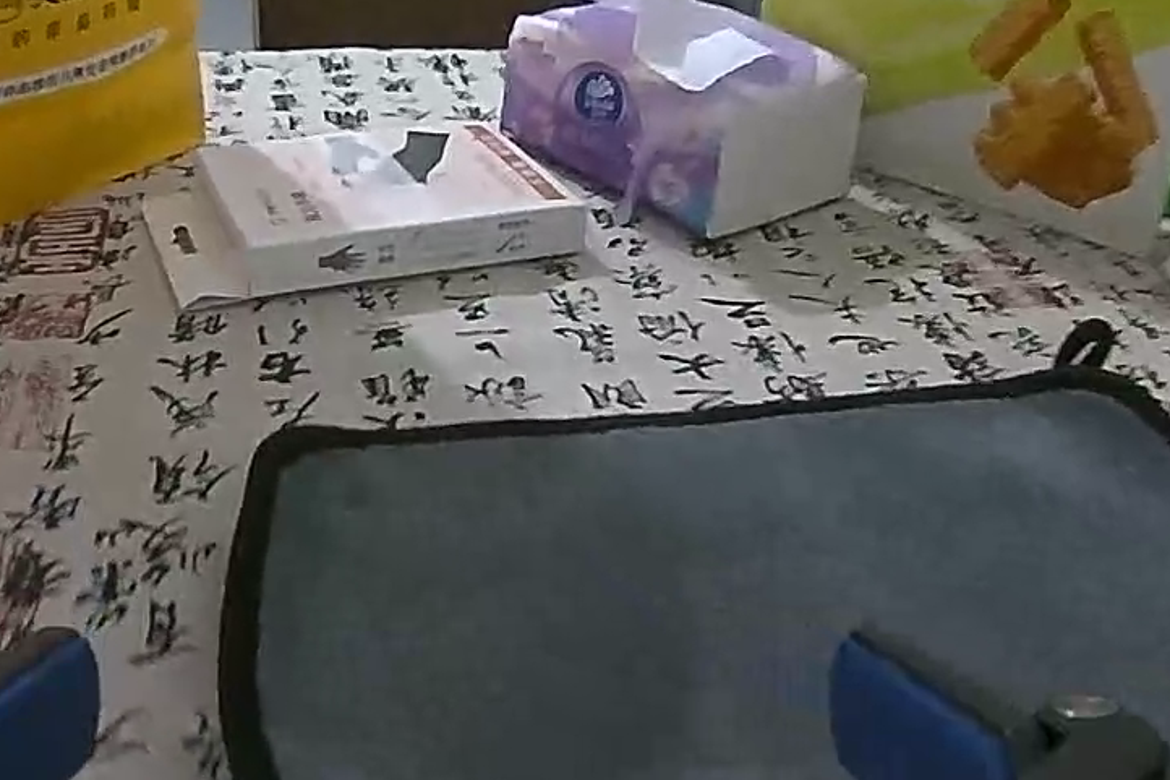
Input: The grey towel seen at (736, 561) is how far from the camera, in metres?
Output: 0.293 m.
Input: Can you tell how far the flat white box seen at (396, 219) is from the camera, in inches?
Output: 16.8 in.
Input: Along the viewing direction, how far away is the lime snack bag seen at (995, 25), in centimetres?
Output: 48.4 cm.
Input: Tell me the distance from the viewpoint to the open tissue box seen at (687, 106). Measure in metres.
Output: 0.456 m.
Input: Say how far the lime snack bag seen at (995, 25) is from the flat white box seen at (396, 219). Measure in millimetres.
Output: 281 mm.
